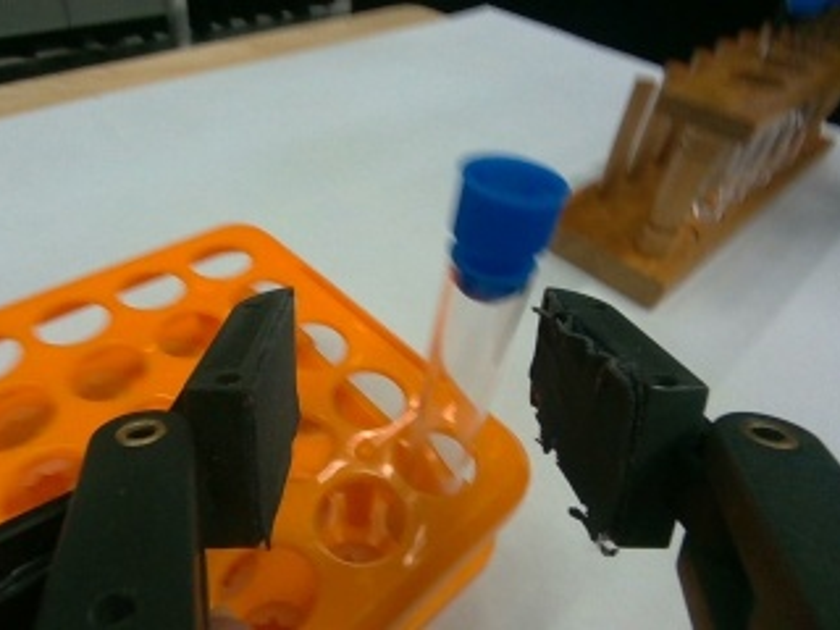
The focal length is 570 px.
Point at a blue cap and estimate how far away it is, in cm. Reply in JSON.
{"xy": [513, 198], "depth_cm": 8.3}
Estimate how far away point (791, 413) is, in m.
0.211
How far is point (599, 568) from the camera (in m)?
0.163
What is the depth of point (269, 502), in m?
0.081
